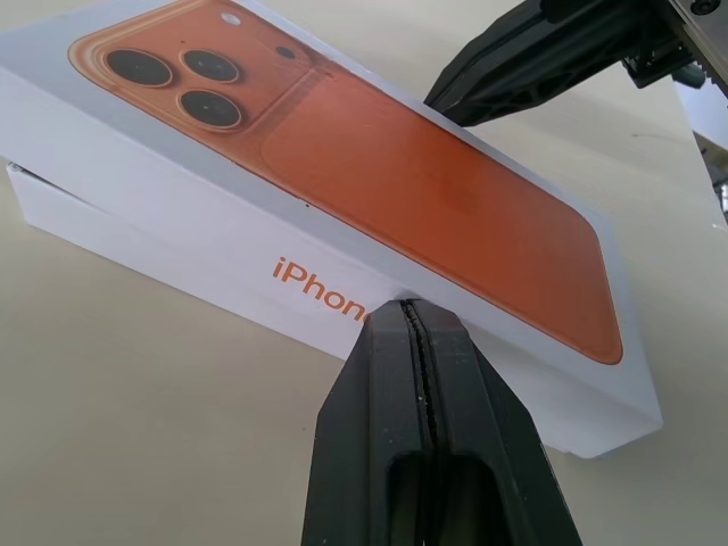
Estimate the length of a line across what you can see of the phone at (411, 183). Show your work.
True size ≈ 15.9 cm
Edges: (126, 21), (610, 296)
Size in pixels = √((610 − 126)² + (296 − 21)²) = 557 px
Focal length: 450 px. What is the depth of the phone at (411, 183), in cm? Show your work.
Depth = focal length × true size / size in pixels = 450 × 15.9 / 557 = 12.8 cm
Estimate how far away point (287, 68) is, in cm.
13.6
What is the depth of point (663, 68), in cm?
15.2
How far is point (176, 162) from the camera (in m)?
0.092
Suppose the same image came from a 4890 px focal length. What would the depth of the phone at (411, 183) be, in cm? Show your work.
Depth = focal length × true size / size in pixels = 4890 × 15.9 / 557 = 139.6 cm
